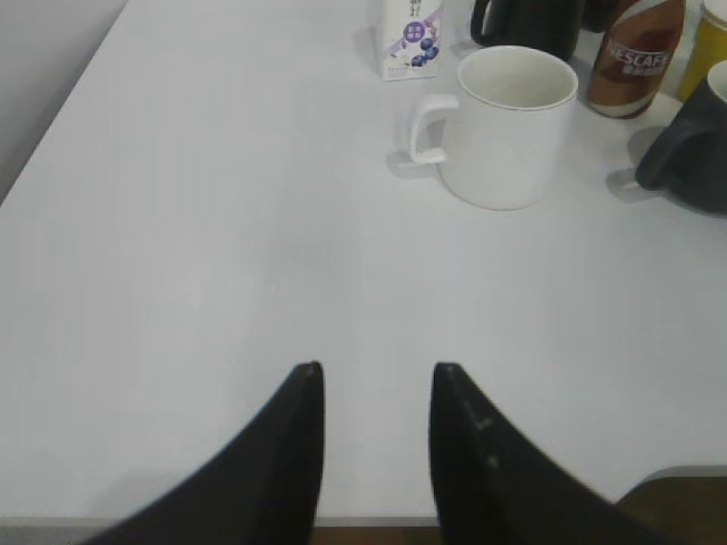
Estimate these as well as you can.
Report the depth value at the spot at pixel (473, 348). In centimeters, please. 33.6 centimeters
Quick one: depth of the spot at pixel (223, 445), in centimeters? 29.6 centimeters
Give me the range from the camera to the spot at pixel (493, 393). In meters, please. 0.316 meters
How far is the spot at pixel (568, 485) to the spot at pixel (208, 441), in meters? 0.258 meters
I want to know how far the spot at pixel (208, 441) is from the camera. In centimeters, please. 29.8 centimeters
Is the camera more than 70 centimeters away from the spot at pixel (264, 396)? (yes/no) No
